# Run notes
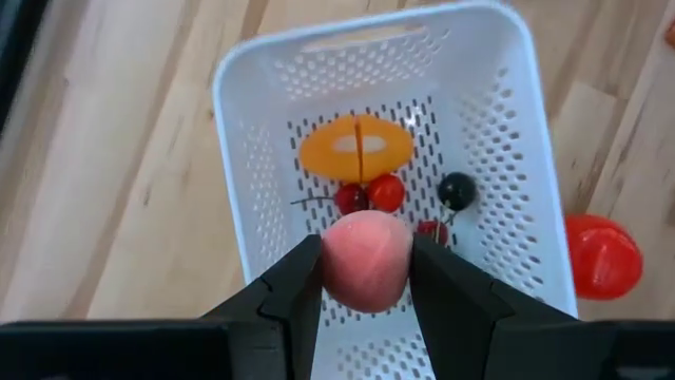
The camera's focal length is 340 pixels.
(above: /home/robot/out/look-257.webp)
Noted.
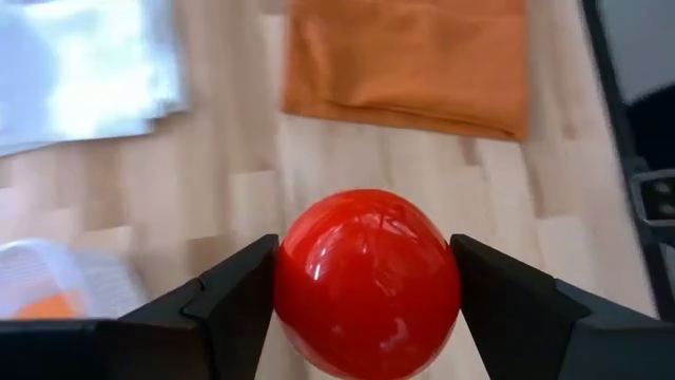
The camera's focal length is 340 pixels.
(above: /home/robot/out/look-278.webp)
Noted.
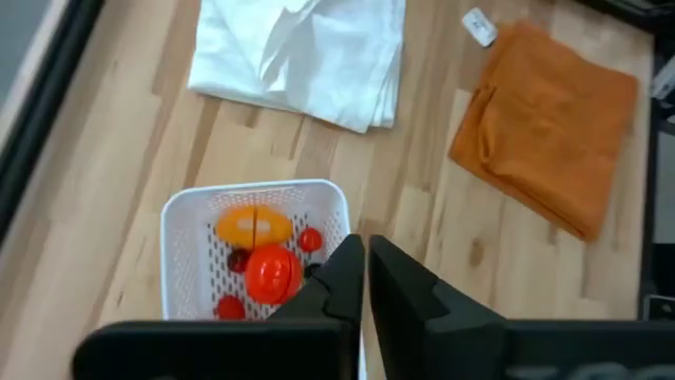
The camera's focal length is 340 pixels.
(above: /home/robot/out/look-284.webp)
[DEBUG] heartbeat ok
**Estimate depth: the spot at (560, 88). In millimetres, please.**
Approximately 473 mm.

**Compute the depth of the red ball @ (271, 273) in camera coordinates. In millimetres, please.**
Approximately 305 mm.

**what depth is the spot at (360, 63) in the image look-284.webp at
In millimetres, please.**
Approximately 399 mm.

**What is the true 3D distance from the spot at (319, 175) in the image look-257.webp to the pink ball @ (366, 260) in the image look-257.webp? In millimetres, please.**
138 mm

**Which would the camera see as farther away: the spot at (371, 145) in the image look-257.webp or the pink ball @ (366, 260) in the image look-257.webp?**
the spot at (371, 145) in the image look-257.webp

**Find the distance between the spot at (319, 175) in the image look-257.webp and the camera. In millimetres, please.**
226 mm from the camera.

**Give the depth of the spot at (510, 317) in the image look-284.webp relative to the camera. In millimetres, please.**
Approximately 409 mm.

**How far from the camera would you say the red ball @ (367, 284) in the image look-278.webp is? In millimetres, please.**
It's about 82 mm away.

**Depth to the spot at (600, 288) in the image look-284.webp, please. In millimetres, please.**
Estimated at 445 mm.

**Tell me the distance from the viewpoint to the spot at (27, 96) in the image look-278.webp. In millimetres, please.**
Close to 268 mm.

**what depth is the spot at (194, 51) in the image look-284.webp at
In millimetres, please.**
Its depth is about 365 mm.

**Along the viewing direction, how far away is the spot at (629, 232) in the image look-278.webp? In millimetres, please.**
Around 314 mm.

